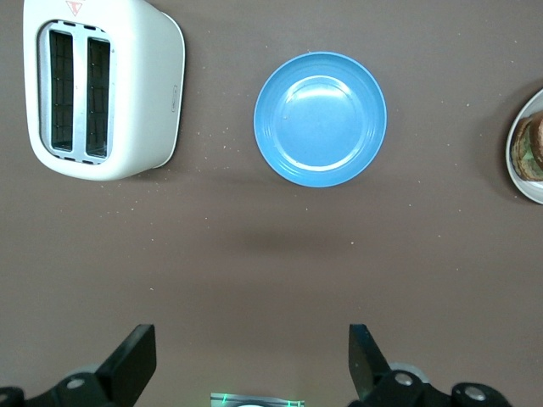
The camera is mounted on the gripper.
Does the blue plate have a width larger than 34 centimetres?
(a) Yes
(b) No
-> (b) No
